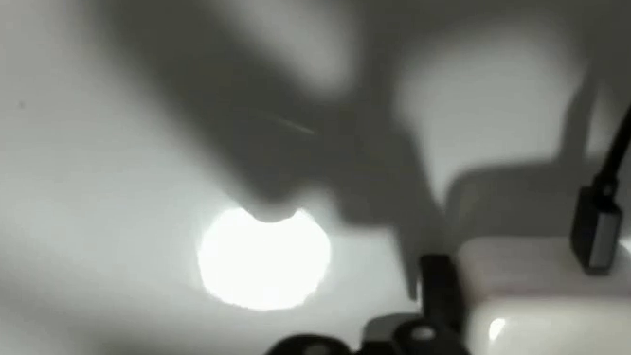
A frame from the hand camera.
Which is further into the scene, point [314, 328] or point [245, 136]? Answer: Point [314, 328]
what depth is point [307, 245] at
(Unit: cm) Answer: Roughly 16.0 cm
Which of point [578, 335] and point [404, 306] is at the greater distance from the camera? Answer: Point [404, 306]
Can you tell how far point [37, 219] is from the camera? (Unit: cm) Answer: Roughly 15.2 cm
